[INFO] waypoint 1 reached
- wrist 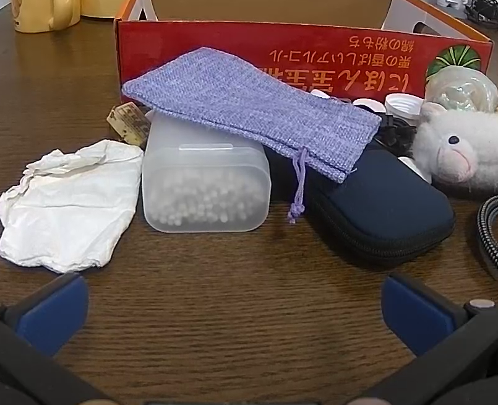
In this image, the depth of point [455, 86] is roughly 12.1 in.
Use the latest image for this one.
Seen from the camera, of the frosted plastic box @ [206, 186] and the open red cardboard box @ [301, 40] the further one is the open red cardboard box.
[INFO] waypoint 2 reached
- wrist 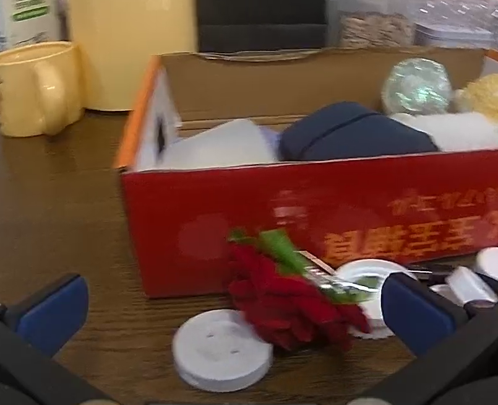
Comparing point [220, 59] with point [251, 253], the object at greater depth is point [220, 59].
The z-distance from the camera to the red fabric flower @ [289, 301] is 6.8 in.
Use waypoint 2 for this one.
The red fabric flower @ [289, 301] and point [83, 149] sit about 11.1 in from each other.
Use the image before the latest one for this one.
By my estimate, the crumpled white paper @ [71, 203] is 9.5 in from the camera.
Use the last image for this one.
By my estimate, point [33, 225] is 11.2 in from the camera.
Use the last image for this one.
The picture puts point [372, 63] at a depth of 15.9 in.
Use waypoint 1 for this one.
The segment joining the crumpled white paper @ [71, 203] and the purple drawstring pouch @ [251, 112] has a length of 4.5 in.
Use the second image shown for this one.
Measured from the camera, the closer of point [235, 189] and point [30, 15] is point [235, 189].
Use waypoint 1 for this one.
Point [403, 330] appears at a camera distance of 5.0 in.
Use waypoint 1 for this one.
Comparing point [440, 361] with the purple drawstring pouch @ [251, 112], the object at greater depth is the purple drawstring pouch @ [251, 112].
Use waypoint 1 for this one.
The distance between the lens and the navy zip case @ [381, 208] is 9.0 in.
